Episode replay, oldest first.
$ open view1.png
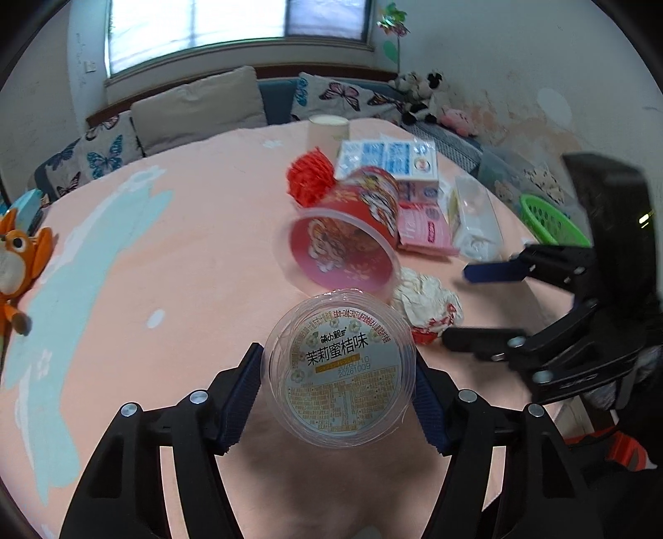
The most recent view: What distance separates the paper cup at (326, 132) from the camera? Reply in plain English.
Close to 27.8 cm.
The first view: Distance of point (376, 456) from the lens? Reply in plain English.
About 13.0 cm.
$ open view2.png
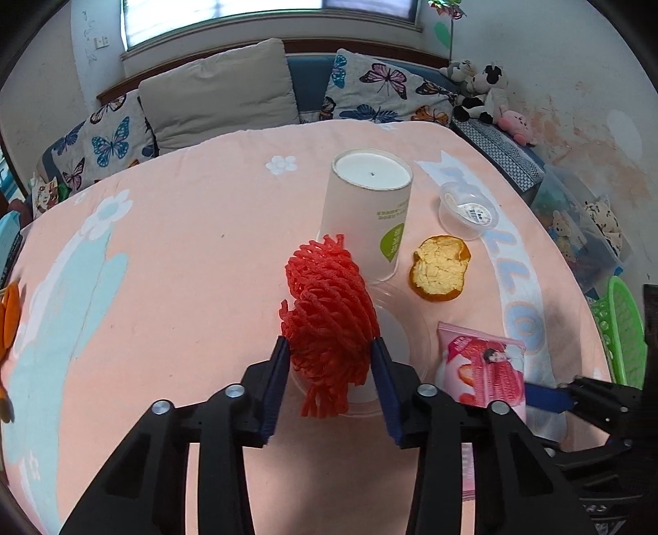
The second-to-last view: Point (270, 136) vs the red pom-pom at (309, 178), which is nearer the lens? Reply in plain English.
The red pom-pom at (309, 178).
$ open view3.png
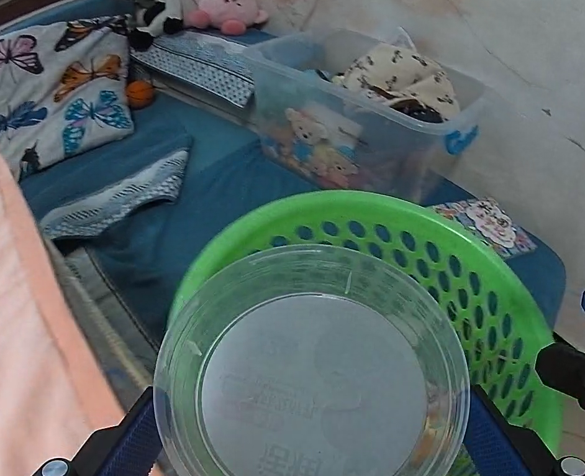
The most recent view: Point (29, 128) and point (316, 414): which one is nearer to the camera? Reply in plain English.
Should be point (316, 414).
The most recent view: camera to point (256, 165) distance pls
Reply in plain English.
81.9 cm or so.
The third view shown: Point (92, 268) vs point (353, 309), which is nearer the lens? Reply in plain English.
I'd say point (353, 309).
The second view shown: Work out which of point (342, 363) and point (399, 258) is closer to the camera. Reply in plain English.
Closer: point (342, 363)
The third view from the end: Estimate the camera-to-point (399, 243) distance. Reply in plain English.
The depth is 23.0 cm.
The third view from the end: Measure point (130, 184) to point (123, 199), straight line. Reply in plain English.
About 4.9 cm apart.
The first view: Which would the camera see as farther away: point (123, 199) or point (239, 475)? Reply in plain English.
Point (123, 199) is the more distant one.
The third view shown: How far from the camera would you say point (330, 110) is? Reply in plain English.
I'd estimate 64.0 cm.
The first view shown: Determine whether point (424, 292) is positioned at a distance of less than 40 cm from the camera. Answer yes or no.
yes
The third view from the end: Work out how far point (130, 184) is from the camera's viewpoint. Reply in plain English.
Estimated at 32.4 cm.
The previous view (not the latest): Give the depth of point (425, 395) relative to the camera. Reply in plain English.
About 7.4 cm.
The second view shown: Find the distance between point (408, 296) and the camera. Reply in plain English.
Roughly 19.0 cm from the viewpoint.
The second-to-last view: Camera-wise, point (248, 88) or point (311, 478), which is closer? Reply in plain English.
Pretty sure it's point (311, 478).
